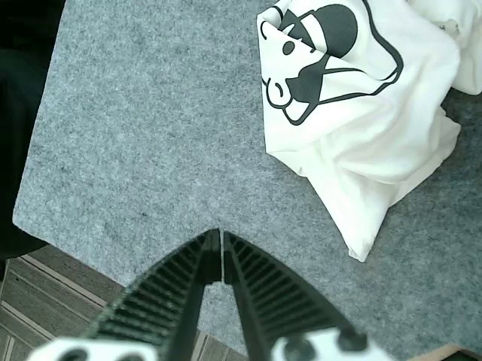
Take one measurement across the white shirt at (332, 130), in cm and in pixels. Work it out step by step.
Physical span ≈ 13.3 cm
Edges: (264, 130), (459, 130)
Span in pixels = 459 - 264 = 195 px
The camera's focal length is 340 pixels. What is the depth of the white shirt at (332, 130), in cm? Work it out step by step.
Distance = focal length × physical span / span in pixels = 340 × 13.3 / 195 = 23.2 cm
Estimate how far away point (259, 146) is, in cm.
29.0
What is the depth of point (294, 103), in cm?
23.3
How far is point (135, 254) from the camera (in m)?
0.336
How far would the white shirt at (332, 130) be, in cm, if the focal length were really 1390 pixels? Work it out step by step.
Distance = focal length × physical span / span in pixels = 1390 × 13.3 / 195 = 94.8 cm
